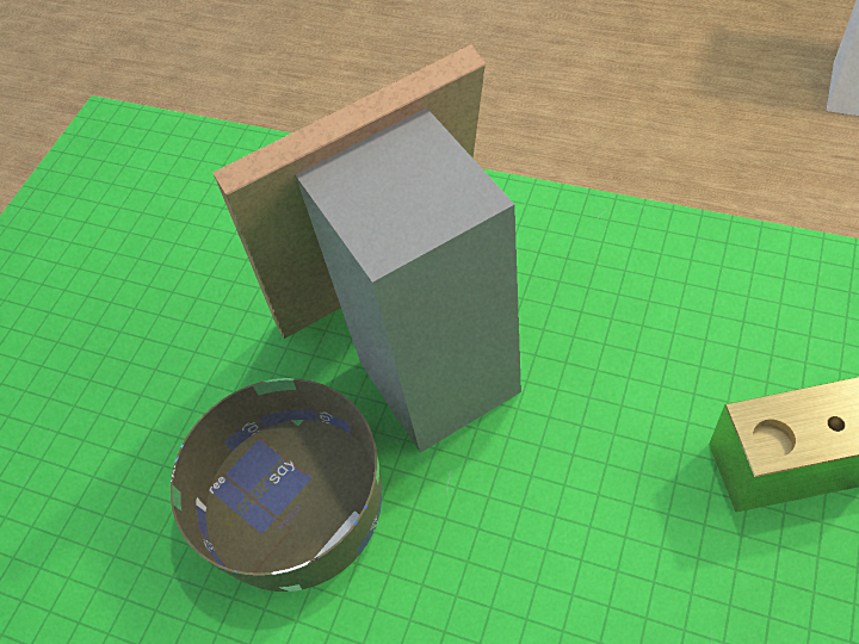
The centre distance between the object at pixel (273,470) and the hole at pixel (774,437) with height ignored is 23 centimetres.
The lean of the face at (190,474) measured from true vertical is 5 degrees.
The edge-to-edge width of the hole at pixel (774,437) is 2 centimetres.
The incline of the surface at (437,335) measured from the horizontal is 90 degrees.
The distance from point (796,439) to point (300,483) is 24 centimetres.
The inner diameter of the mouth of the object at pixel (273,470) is 10 centimetres.
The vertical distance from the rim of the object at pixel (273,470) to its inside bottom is 4 centimetres.
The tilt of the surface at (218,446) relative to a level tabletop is 83 degrees.
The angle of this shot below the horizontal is 57 degrees.
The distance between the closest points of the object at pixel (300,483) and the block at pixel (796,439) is 16 centimetres.
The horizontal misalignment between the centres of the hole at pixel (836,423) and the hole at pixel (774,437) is 3 centimetres.
